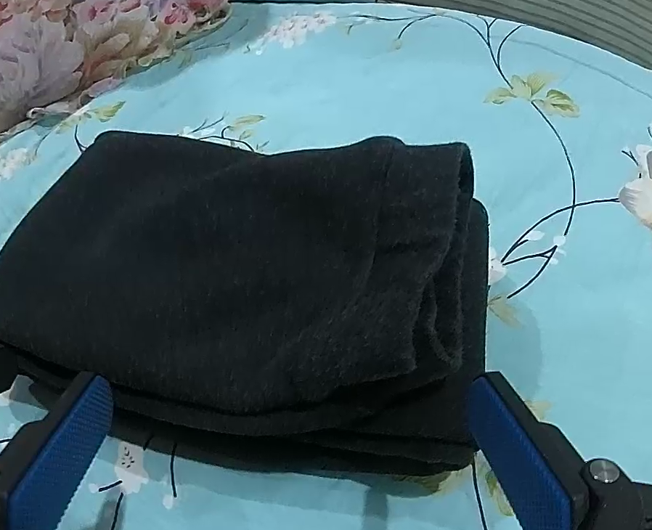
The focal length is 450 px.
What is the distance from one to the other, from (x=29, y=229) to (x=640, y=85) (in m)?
0.43

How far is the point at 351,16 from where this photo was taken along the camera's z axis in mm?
365

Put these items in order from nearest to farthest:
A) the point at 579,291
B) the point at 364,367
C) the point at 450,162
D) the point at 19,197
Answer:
1. the point at 364,367
2. the point at 450,162
3. the point at 579,291
4. the point at 19,197

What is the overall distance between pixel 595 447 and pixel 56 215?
0.895 feet

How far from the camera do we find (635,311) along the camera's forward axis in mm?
200

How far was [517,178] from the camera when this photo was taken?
25.7 centimetres

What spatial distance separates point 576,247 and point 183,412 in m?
0.22

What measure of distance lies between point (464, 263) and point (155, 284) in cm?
11.9

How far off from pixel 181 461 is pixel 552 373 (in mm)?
169

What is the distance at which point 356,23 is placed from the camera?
14.10 inches

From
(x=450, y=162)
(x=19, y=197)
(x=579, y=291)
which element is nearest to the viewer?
(x=450, y=162)

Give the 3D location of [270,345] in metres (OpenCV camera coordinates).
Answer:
(-0.019, 0.028, 0.150)

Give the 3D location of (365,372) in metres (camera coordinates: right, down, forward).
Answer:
(0.012, 0.031, 0.127)

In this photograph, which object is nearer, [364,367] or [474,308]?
[364,367]

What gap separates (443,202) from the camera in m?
0.15

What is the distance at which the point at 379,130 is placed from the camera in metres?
0.29

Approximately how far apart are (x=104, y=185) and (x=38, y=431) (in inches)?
6.02

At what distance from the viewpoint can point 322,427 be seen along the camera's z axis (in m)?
0.14

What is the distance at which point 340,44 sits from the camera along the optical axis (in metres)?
0.35

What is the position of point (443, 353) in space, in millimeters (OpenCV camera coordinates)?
(35, 26, 129)

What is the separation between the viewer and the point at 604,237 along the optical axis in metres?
0.23

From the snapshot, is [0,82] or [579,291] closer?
[579,291]

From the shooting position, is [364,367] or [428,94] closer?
[364,367]
